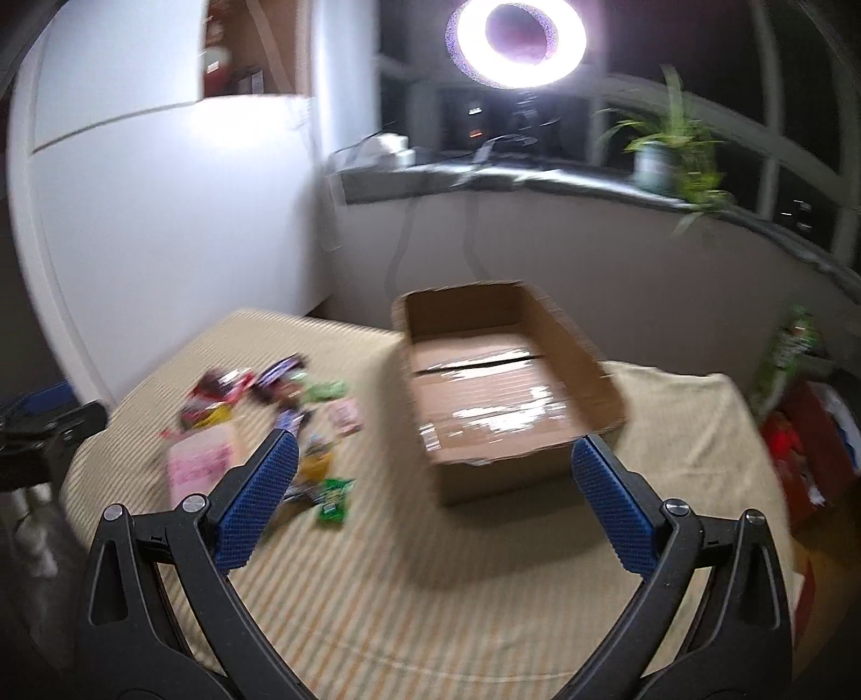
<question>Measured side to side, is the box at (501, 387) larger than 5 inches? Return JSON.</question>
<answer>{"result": true}</answer>
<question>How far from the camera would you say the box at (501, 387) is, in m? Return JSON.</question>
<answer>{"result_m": 0.348}</answer>
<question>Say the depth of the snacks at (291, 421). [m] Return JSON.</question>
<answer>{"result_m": 0.296}</answer>
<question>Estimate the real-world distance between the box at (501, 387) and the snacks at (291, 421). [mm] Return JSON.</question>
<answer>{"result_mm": 219}</answer>
